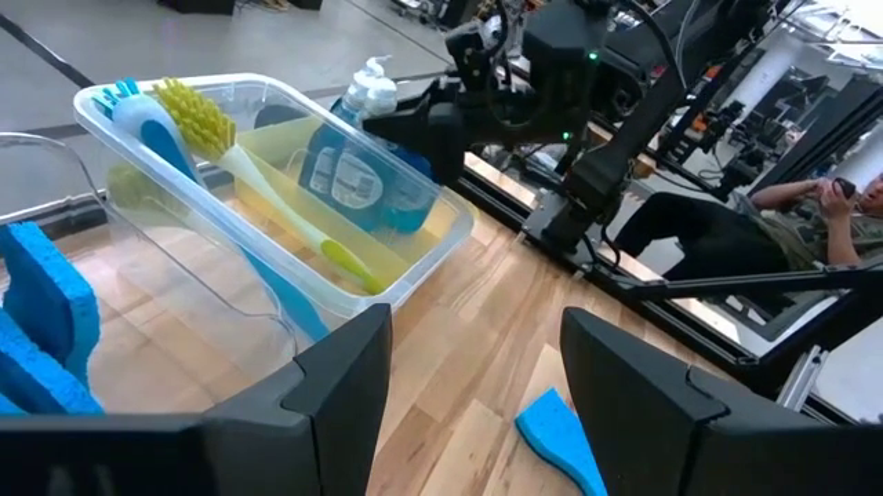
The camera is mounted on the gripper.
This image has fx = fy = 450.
Operator: If detections are sorted by top-left-origin y in ascending order, which comes first, the blue sponge at pixel [547, 422] or the yellow-green dish brush at pixel [207, 126]?
Robot: the yellow-green dish brush
Operator: Seen from the camera, does reaching the yellow-green dish brush at pixel [207, 126] from its left put the hand between the blue sponge at pixel [547, 422] and the yellow-green dish brush at pixel [207, 126]?
Robot: no
Operator: Shove the yellow-green dish brush at pixel [207, 126] away from the blue sponge at pixel [547, 422]: does it go right or left in this picture?
Robot: left
